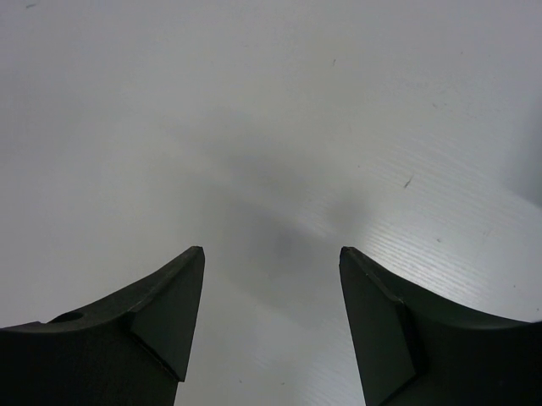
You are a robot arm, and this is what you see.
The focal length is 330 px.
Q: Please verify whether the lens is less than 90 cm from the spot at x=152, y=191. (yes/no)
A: Yes
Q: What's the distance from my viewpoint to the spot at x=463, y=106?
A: Roughly 29.2 cm
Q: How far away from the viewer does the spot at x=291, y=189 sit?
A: Roughly 31.8 cm
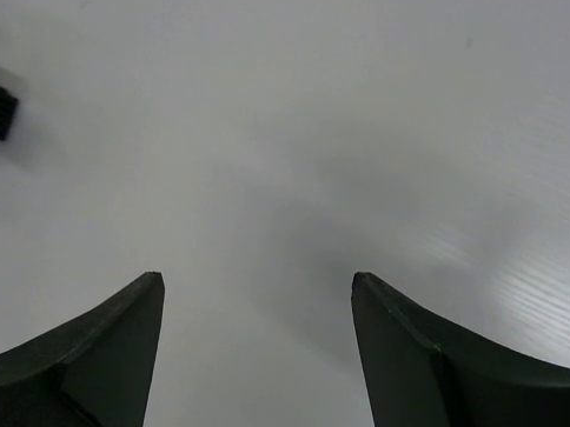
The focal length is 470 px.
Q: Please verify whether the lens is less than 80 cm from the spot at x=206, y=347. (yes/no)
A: Yes
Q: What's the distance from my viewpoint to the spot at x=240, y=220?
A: Roughly 36.1 cm
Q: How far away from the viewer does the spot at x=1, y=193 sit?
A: Roughly 47.2 cm
